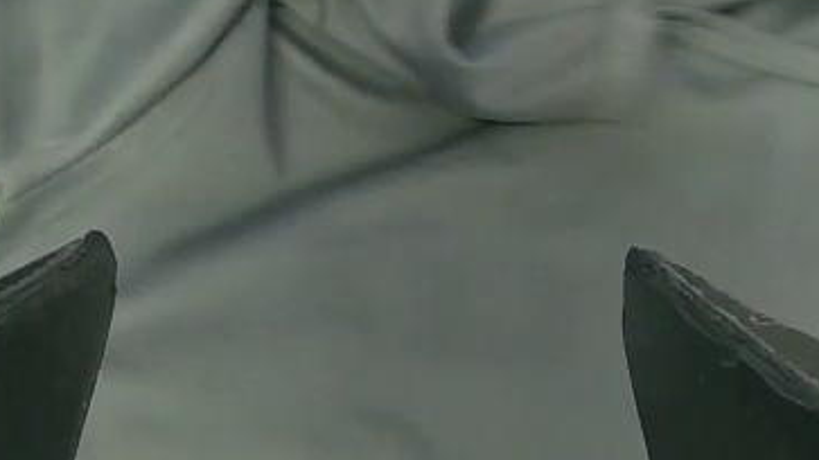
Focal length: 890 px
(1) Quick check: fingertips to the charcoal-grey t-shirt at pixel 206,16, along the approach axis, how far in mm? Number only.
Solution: 118
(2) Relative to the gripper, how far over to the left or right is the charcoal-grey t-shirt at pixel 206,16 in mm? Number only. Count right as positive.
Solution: -53
